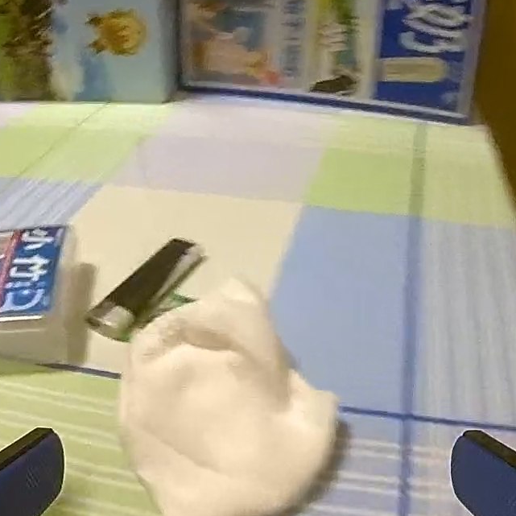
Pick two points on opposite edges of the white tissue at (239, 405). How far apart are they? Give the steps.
Actual size ≈ 7.6 cm
Edges: (131, 462), (299, 375)
Size in the image = √((299 - 131)² + (462 - 375)²) = 189 px
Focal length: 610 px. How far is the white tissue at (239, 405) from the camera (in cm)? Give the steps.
Depth = focal length · actual size / size in the image = 610 · 7.6 / 189 = 24.5 cm
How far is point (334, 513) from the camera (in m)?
0.223
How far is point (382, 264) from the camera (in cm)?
35.3
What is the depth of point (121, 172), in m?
0.442
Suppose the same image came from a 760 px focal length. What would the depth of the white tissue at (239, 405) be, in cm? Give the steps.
Depth = focal length · actual size / size in the image = 760 · 7.6 / 189 = 30.6 cm
